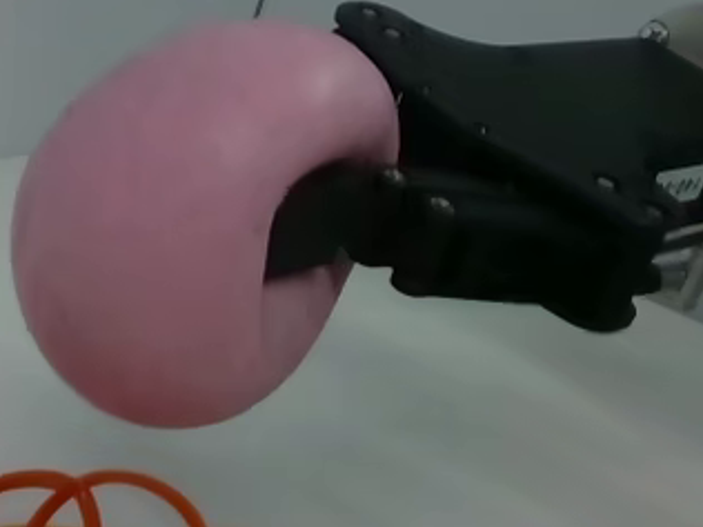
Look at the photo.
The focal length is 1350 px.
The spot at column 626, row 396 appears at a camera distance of twenty-six inches.
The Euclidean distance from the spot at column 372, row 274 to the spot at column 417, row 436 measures eight inches.
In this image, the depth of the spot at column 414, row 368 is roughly twenty-four inches.
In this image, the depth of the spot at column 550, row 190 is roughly eleven inches.
